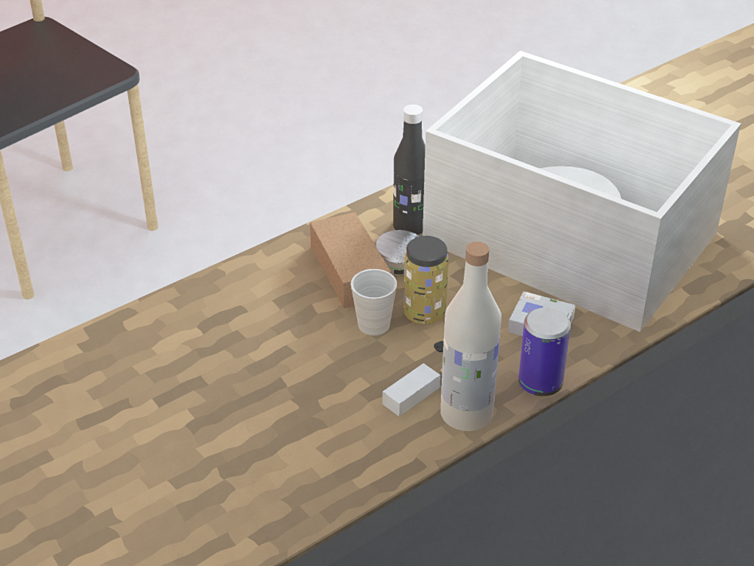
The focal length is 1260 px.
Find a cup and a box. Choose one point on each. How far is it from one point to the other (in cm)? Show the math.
Cup: at (373, 300), depth ≈ 188.4 cm
Box: at (344, 252), depth ≈ 201.5 cm
Gap across the image ≈ 8.8 cm
Depth gap = 201.5 − 188.4 = 13.1 cm
Distance = √(gap across the image² + depth gap²) = √(8.8² + 13.1²) = 15.8 cm
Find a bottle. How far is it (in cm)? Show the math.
Location: (470, 347)
Edges: (444, 334), (499, 337)
Size in pixels = √((499 − 444)² + (337 − 334)²) = 55 px
Real size ≈ 7.5 cm
Distance = focal length × real size / size in pixels = 1260 × 7.5 / 55 = 171.8 cm
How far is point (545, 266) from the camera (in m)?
1.989
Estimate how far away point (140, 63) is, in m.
3.918
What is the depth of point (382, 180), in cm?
344.3
